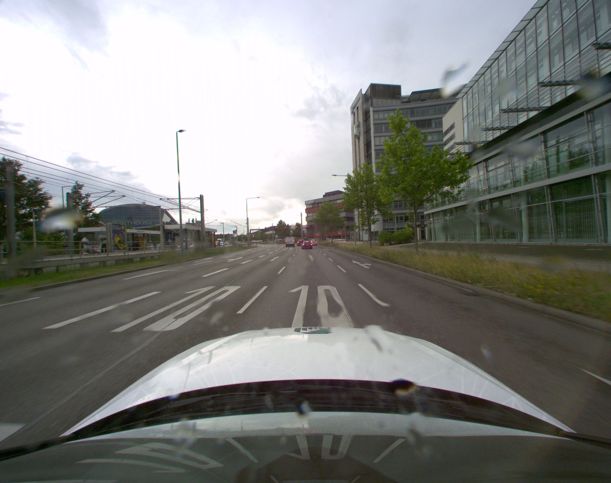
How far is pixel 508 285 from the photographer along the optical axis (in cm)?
599

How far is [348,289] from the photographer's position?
23.8 ft

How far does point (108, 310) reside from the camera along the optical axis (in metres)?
5.41

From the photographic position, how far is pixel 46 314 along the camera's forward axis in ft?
17.0

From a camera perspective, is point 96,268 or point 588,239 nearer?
point 96,268

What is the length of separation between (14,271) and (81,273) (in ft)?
6.87

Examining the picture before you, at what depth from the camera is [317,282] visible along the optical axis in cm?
866

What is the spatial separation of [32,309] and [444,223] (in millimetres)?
32928

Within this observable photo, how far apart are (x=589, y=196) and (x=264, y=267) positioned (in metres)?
19.4

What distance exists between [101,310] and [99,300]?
1.34m

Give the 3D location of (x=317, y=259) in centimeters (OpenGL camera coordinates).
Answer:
(65, -159, -1919)

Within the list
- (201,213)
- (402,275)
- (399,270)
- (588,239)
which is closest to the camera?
(402,275)

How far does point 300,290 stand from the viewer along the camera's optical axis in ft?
23.5

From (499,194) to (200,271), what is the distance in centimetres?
2375

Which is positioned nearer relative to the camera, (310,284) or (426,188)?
(310,284)

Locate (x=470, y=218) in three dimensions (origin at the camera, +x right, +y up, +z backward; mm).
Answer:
(16368, 2117, -23262)

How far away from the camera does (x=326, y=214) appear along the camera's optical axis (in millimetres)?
50486

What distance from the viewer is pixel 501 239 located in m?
20.8

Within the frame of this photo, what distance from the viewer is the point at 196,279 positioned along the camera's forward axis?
9.84 m

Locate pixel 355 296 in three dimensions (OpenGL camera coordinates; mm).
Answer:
(1276, -1547, -6359)

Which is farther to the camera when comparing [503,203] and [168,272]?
[503,203]

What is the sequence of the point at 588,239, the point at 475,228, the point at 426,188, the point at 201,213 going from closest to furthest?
1. the point at 426,188
2. the point at 588,239
3. the point at 475,228
4. the point at 201,213

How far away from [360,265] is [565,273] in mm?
8595
